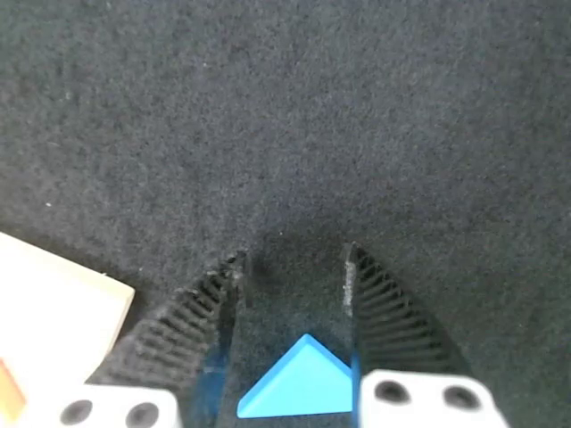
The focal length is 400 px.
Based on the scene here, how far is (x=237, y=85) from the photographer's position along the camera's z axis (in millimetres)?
115

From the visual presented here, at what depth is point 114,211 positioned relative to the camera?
0.12 metres

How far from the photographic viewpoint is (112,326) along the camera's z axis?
0.424 feet

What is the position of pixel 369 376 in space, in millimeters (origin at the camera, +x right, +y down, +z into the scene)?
(15, 33, 81)

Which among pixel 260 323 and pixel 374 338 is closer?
pixel 374 338

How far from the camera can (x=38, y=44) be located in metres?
0.11

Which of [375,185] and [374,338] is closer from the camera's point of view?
[374,338]

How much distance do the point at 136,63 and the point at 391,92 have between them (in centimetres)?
7.3

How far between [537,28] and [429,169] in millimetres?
49

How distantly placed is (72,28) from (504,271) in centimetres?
14.7

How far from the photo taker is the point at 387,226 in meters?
0.12

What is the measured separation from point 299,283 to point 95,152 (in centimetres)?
7.3

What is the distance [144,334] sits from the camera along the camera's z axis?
93mm

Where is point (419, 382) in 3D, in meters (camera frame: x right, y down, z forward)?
(0.025, 0.033, 0.080)

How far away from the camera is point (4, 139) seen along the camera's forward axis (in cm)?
11.7

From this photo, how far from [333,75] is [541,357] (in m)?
0.12

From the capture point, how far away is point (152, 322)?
0.10m

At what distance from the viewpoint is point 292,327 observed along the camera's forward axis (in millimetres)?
132

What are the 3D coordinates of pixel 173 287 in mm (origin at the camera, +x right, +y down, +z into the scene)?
(-39, 23, 128)

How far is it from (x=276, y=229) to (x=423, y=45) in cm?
6.8
